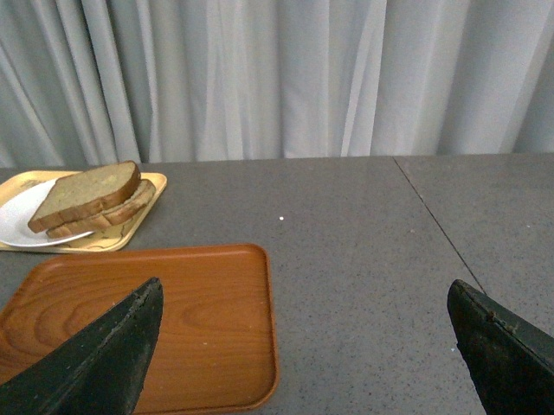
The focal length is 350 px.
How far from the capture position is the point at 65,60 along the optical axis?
599mm

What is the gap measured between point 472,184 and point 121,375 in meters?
0.686

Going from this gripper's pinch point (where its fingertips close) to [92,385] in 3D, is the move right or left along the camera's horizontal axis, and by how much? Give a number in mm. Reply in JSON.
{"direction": "left", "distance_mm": 44}

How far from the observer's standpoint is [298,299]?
1.327 ft

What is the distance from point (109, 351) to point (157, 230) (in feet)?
1.560

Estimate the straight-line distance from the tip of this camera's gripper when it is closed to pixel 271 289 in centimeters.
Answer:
32.5

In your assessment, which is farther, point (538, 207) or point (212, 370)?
point (538, 207)

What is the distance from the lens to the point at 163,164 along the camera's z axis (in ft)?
2.347

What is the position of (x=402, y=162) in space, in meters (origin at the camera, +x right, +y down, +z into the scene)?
(0.258, -0.102, 0.711)

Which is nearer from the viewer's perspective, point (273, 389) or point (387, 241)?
point (273, 389)

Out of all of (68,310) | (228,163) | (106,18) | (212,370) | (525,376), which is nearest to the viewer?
(525,376)

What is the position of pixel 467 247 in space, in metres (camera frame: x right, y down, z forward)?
(0.267, 0.051, 0.481)

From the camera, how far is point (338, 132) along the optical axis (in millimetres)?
685

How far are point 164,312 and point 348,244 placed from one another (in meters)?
0.259

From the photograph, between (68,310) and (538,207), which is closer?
(68,310)

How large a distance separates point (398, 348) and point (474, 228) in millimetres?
267

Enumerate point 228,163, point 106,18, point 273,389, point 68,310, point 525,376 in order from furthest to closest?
point 228,163, point 106,18, point 68,310, point 273,389, point 525,376

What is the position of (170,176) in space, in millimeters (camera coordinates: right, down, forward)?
(-206, -67, 668)

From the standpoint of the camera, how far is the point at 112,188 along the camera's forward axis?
0.467 meters

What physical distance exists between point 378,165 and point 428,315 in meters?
0.378

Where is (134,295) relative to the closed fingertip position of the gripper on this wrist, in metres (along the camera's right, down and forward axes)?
(-0.044, -0.001, -0.012)

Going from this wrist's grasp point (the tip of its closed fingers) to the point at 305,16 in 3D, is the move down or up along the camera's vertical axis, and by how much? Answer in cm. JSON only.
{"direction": "up", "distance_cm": 33.8}

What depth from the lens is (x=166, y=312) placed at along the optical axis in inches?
15.34

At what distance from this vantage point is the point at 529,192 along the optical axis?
0.606 meters

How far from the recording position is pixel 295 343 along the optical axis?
356mm

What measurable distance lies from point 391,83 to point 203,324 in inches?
20.79

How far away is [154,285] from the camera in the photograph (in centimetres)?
9.3
